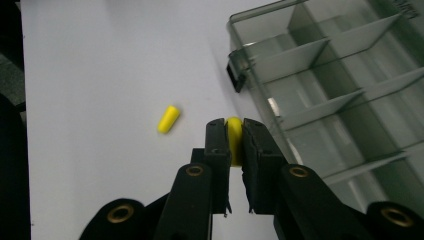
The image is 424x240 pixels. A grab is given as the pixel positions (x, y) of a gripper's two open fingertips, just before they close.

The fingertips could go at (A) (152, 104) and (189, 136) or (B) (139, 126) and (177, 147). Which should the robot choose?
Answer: A

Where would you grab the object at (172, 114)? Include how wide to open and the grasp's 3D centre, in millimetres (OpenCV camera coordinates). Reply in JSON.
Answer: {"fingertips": [[154, 113], [184, 130]], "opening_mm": 33, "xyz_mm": [-38, 2, 196]}

